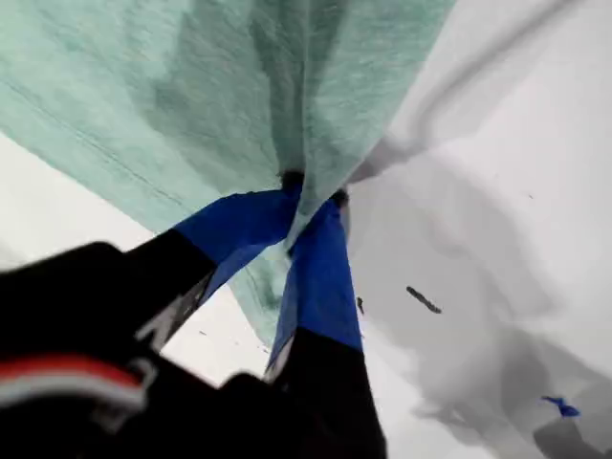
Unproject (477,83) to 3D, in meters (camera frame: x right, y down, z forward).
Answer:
(0.043, -0.037, 0.118)

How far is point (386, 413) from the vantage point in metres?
0.237

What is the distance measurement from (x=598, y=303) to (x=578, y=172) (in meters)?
0.053

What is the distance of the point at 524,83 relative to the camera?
0.375 ft

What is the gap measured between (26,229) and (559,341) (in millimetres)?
251

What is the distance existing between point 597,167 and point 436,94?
0.046 m

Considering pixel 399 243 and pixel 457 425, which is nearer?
pixel 399 243

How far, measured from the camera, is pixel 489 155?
130 millimetres

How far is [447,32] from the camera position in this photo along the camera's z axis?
11.2 cm

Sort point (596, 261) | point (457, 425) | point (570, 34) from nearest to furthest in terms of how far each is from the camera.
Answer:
point (570, 34) < point (596, 261) < point (457, 425)

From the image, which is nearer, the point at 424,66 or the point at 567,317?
the point at 424,66

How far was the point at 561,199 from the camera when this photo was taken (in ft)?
0.435

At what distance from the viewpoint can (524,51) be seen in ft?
0.359

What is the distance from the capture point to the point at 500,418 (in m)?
0.212

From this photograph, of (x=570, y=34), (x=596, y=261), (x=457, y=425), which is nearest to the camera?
(x=570, y=34)

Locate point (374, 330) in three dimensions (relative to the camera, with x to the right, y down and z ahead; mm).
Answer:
(30, 42, 196)

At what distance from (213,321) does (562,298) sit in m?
0.149

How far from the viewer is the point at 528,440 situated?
0.710 ft

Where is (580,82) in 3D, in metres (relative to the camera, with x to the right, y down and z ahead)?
(0.065, -0.035, 0.111)

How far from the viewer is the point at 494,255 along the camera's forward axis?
0.502 feet

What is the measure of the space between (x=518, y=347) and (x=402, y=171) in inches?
3.50

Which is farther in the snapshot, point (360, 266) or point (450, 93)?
point (360, 266)
